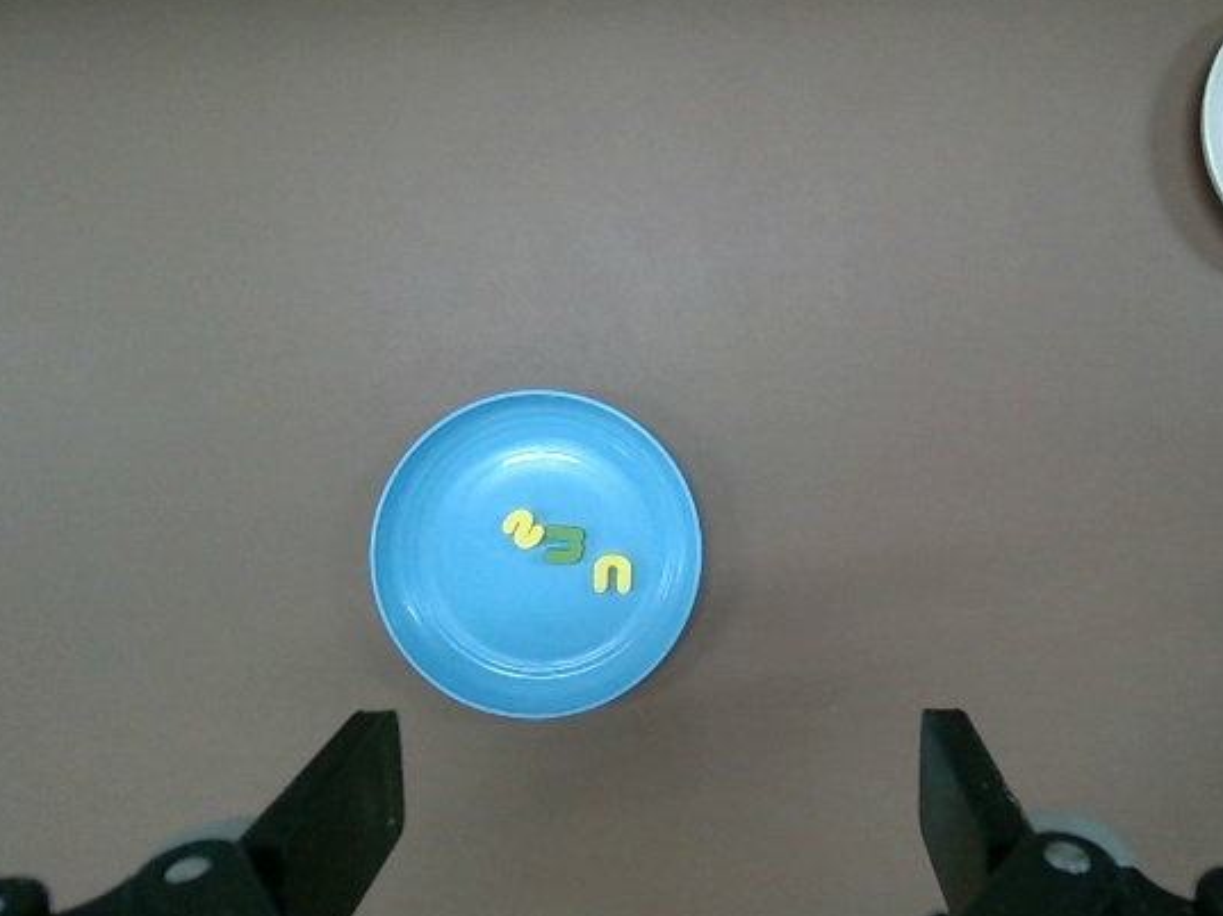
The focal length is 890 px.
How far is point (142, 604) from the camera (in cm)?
53.8
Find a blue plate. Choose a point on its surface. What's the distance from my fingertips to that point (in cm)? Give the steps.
Where the fingertips would meet: pixel (664, 729), depth ≈ 16.4 cm
Blue plate: pixel (538, 538), depth ≈ 54.5 cm
Forward = object depth − fingertip depth = 54.5 − 16.4 = 38.1 cm
Right of the fingertips ≈ -10.2 cm
Down from the fingertips ≈ 2.6 cm
Total distance = √(forward² + right² + down²) = √(38.1² + (-10.2)² + 2.6²) = 39.5 cm
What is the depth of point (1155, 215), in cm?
58.6
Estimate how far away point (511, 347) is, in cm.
55.5
